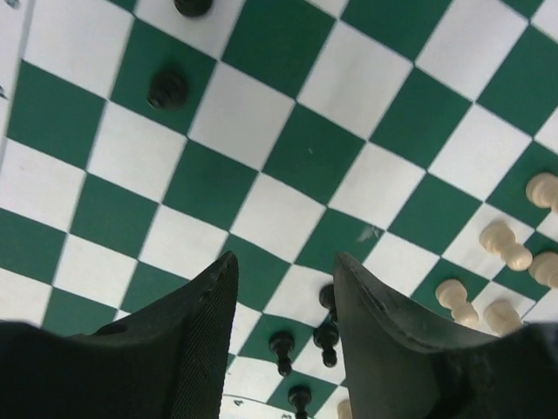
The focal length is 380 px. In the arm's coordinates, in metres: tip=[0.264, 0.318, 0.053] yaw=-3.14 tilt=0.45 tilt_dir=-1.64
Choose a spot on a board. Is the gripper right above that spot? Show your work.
Board: pixel (368, 127)
Where the gripper would land: (284, 212)
Offset right in the picture ~ 0.039 m
Offset up in the picture ~ 0.043 m
Picture right, in the arm's axes = (cos(yaw), sin(yaw)) = (cos(-3.14), sin(-3.14)) = (-1.000, -0.002)
Picture up, in the arm's axes = (-sin(yaw), cos(yaw)) = (0.002, -1.000)
Move = offset right * picture right + offset up * picture up = 0.039 * (-1.000, -0.002) + 0.043 * (0.002, -1.000) = (-0.039, -0.043) m
Goal = tip + move = (0.264, 0.318) + (-0.039, -0.043) = (0.225, 0.275) m
Length of the move = sqrt((-0.039)**2 + (-0.043)**2) = 0.058 m
Lined up (within 0.02 m)? 0.058 >= 0.02, so no
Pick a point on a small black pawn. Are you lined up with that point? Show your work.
Small black pawn: pixel (281, 340)
Where the gripper would land: (284, 212)
Offset right in the picture ~ -0.003 m
Offset up in the picture ~ -0.084 m
Picture right, in the arm's axes = (cos(yaw), sin(yaw)) = (cos(-3.14), sin(-3.14)) = (-1.000, -0.002)
Picture up, in the arm's axes = (-sin(yaw), cos(yaw)) = (0.002, -1.000)
Move = offset right * picture right + offset up * picture up = -0.003 * (-1.000, -0.002) + (-0.084) * (0.002, -1.000) = (0.003, 0.084) m
Goal = tip + move = (0.264, 0.318) + (0.003, 0.084) = (0.267, 0.402) m
Length of the move = sqrt(0.003**2 + 0.084**2) = 0.084 m
Lined up (within 0.02 m)? 0.084 >= 0.02, so no
